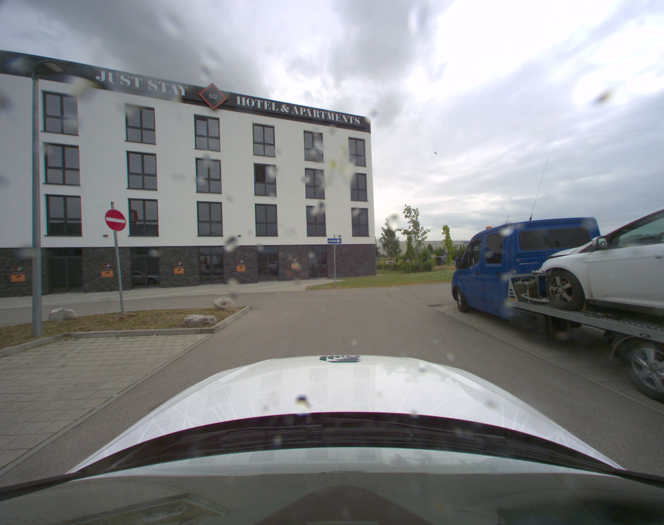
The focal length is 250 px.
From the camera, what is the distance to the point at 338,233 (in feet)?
71.4

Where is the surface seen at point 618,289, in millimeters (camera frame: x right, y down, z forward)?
(3468, 344, 3063)

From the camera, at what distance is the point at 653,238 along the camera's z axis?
269 centimetres

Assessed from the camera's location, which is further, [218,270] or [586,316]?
[218,270]

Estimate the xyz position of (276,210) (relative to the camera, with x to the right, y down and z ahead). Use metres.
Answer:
(-4.86, -4.04, 20.13)

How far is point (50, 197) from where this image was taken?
15.6 meters

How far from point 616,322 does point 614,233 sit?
114 cm

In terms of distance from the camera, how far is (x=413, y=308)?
793 cm

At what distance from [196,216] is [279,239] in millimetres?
6122

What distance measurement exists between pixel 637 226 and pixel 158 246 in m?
21.3

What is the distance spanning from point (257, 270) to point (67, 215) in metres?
12.0

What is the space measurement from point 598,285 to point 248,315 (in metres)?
7.34

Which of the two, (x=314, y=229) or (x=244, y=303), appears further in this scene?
(x=314, y=229)

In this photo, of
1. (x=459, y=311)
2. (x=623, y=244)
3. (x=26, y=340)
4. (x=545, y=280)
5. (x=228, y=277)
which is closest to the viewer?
(x=623, y=244)

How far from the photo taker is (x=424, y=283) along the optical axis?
46.9ft

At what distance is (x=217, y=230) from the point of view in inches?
743

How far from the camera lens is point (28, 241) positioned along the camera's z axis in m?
15.0

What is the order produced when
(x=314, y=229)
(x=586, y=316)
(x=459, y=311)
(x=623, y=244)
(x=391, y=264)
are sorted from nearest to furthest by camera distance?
(x=623, y=244) → (x=586, y=316) → (x=459, y=311) → (x=314, y=229) → (x=391, y=264)

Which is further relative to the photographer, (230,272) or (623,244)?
(230,272)

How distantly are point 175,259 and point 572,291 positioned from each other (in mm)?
20350

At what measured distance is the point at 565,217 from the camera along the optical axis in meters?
5.02

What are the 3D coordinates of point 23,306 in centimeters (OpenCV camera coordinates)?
(-1385, 199, 1101)

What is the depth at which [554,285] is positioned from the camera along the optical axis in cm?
401
